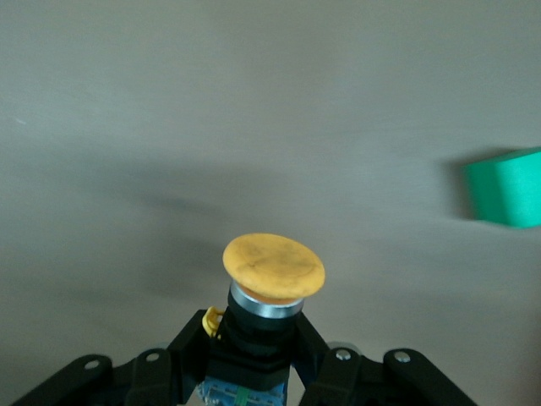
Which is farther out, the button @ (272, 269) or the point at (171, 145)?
The point at (171, 145)
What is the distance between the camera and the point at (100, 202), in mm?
283 mm
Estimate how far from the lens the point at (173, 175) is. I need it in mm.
278 mm
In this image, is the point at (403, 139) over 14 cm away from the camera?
Yep
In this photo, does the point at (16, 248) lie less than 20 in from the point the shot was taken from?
Yep
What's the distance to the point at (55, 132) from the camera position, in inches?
11.0 in
